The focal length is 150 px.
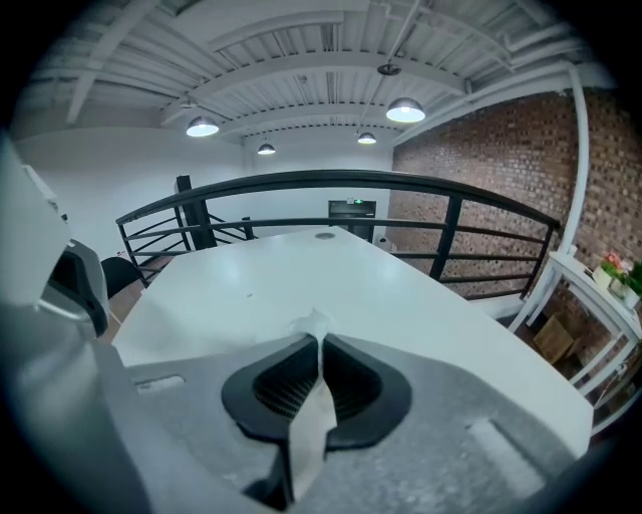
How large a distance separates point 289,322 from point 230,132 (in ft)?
17.456

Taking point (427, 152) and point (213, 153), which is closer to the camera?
point (427, 152)

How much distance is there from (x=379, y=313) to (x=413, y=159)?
4841 mm

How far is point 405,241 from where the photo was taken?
4.288 meters

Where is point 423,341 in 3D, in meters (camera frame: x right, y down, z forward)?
(0.123, 0.100, 0.151)

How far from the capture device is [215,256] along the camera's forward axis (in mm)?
386

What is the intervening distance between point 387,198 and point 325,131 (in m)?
3.262

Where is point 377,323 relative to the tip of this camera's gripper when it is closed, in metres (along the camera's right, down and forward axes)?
(0.079, 0.032, 0.077)

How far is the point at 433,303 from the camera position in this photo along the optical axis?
206mm

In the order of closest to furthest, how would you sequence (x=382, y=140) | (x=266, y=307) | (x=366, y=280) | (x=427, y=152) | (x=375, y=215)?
1. (x=266, y=307)
2. (x=366, y=280)
3. (x=427, y=152)
4. (x=382, y=140)
5. (x=375, y=215)

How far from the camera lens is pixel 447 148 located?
204.2cm

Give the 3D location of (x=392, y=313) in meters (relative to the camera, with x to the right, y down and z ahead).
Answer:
(0.099, 0.077, 0.197)

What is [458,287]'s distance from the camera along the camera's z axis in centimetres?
213.1

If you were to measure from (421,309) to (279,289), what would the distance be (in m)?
0.231

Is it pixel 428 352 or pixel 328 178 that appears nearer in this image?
pixel 428 352

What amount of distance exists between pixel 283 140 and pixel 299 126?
2.318 ft

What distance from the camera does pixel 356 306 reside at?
21.3cm

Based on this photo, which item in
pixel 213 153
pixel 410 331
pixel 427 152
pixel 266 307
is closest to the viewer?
pixel 410 331

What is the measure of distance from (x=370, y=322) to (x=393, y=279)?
119 millimetres

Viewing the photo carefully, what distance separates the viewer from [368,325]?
182 millimetres

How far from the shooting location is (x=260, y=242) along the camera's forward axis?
0.470m

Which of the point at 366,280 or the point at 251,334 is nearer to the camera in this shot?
the point at 251,334

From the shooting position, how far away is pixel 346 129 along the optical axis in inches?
162.39

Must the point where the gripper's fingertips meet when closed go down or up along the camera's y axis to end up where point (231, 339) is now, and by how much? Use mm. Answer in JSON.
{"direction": "down", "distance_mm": 49}

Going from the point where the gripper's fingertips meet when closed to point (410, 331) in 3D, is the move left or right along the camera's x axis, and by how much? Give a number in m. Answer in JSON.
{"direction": "right", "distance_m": 0.119}

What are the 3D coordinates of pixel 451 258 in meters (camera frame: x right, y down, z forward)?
(0.760, -0.004, 0.737)

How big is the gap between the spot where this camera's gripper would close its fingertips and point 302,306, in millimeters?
114
